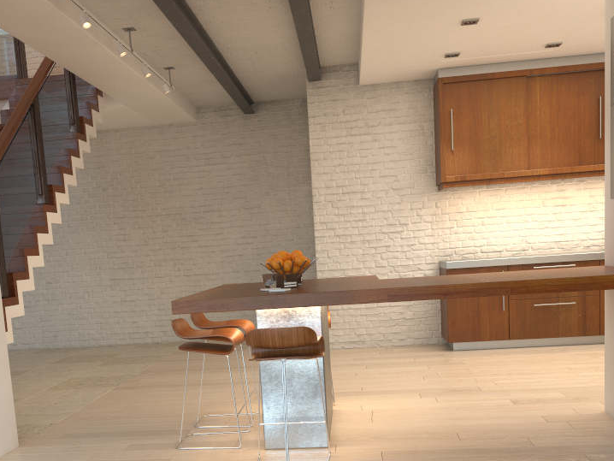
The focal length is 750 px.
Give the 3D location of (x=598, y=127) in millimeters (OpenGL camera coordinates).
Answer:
(2846, 968, -7817)

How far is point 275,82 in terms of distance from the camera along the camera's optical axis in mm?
8949

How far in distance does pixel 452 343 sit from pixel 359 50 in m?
3.02

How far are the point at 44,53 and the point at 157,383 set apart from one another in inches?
116

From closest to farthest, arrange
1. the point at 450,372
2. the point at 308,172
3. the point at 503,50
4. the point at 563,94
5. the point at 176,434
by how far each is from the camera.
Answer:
1. the point at 176,434
2. the point at 450,372
3. the point at 503,50
4. the point at 563,94
5. the point at 308,172

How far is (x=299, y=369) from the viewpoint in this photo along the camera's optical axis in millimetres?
4181

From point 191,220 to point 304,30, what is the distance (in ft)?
13.5

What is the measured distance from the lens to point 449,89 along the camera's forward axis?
25.8ft

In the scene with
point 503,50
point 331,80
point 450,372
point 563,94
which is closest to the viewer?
point 450,372

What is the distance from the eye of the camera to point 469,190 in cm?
825

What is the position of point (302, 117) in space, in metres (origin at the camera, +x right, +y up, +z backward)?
(-0.07, 1.41, -9.93)

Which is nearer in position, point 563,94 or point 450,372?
point 450,372

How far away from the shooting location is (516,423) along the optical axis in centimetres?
452

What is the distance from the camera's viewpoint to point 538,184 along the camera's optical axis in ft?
27.0

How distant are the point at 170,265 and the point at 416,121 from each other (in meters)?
3.78

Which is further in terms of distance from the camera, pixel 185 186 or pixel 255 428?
pixel 185 186

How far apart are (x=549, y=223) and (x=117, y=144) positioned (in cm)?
550

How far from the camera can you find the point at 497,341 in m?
7.68

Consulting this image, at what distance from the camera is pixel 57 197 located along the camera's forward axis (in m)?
6.87

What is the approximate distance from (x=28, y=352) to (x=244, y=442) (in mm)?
6309

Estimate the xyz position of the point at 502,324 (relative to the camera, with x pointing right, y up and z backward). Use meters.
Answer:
(1.97, -0.95, -7.61)

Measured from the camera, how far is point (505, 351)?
748 cm
